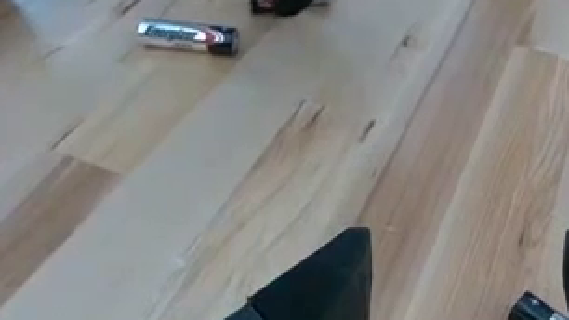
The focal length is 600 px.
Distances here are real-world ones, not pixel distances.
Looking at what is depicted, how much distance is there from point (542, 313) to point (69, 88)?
245 millimetres

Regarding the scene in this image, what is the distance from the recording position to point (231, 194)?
0.270 metres

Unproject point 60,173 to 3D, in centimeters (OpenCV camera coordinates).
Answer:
(-9.3, 0.6, 28.3)

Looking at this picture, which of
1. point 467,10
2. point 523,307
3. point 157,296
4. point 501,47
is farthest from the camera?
point 467,10

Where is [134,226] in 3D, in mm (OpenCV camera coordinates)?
(-58, 27, 261)

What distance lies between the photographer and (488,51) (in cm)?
33.5

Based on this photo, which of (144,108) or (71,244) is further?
(144,108)

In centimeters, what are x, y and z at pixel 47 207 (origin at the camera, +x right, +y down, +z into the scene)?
(-9.3, 1.9, 27.0)

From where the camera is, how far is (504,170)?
27.2cm

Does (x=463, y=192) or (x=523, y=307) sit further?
(x=463, y=192)

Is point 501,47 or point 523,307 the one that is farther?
point 501,47

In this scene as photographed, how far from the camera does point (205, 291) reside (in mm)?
237

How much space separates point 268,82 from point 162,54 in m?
0.060

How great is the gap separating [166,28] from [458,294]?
0.678ft

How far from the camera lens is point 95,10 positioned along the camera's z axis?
370 mm

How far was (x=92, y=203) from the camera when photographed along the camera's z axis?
0.270 m

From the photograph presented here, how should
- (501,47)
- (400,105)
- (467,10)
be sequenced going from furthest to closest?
(467,10), (501,47), (400,105)

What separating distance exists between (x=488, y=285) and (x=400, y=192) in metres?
0.058

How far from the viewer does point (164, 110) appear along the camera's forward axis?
309 mm

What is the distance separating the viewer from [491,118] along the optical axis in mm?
297

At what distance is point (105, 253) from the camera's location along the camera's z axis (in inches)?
9.93

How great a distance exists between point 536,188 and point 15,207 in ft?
0.727

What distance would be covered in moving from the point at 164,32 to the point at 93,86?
0.045m
